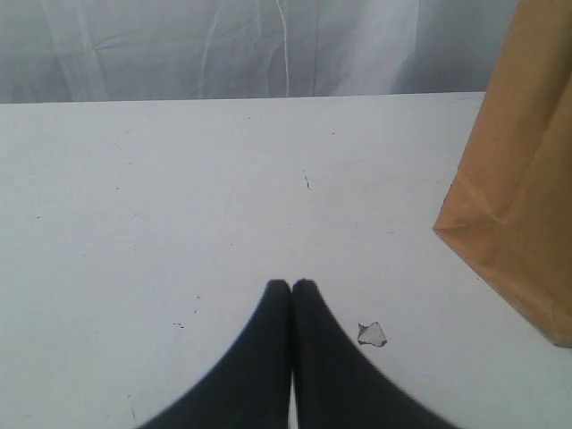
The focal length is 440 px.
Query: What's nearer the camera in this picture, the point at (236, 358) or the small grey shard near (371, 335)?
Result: Of the point at (236, 358) and the small grey shard near (371, 335), nearest the camera position is the point at (236, 358).
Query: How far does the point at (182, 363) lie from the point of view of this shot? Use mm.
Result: Seen from the camera, the point at (182, 363) lies at a depth of 297 mm.
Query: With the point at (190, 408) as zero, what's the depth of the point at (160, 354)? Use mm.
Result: The difference in camera distance, the point at (160, 354) minus the point at (190, 408), is 240 mm.
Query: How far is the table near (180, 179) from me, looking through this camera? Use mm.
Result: As far as I can tell, the table near (180, 179) is 500 mm from the camera.
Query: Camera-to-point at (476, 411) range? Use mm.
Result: In this image, the depth of the point at (476, 411) is roughly 272 mm.
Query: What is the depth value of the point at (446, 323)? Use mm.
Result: The distance from the camera to the point at (446, 323) is 330 mm.
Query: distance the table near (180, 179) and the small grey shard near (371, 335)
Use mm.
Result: A string stretched from the table near (180, 179) to the small grey shard near (371, 335) would measure 283 mm.
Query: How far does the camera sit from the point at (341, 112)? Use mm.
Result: The z-distance from the camera to the point at (341, 112) is 674 mm.
